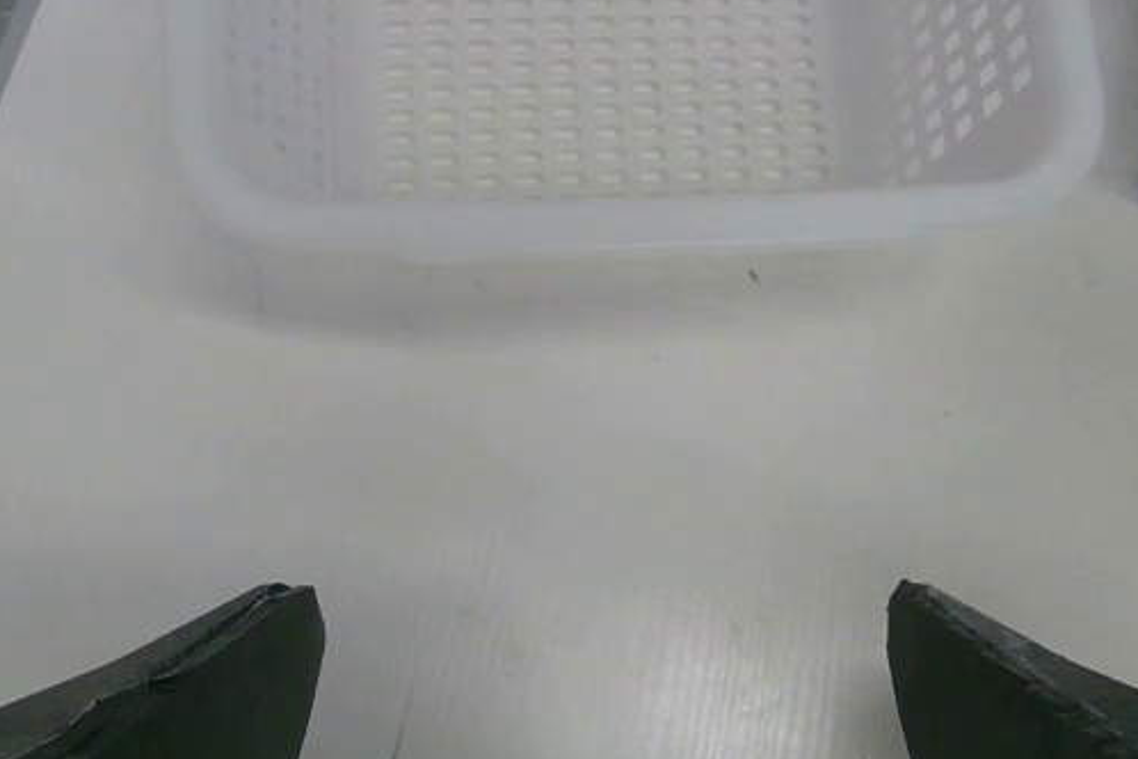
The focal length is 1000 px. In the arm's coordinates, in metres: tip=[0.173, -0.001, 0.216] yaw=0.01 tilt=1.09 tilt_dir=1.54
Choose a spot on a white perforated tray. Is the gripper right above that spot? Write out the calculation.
White perforated tray: at (465, 92)
Going straight down, the gripper lands at: (563, 660)
Offset right in the picture ≈ -0.041 m
Offset up in the picture ≈ 0.213 m
Picture right, in the arm's axes = (cos(yaw), sin(yaw)) = (cos(0.01), sin(0.01)) = (1.000, 0.010)
Picture up, in the arm's axes = (-sin(yaw), cos(yaw)) = (-0.010, 1.000)
Move = offset right × picture right + offset up × picture up = -0.041 × (1.000, 0.010) + 0.213 × (-0.010, 1.000) = (-0.043, 0.213) m
Target = tip + move = (0.173, -0.001) + (-0.043, 0.213) = (0.130, 0.212) m
Distance to move = √((-0.043)² + 0.213²) = 0.217 m
Lined up (within 0.02 m)? 0.217 ≥ 0.02, so no
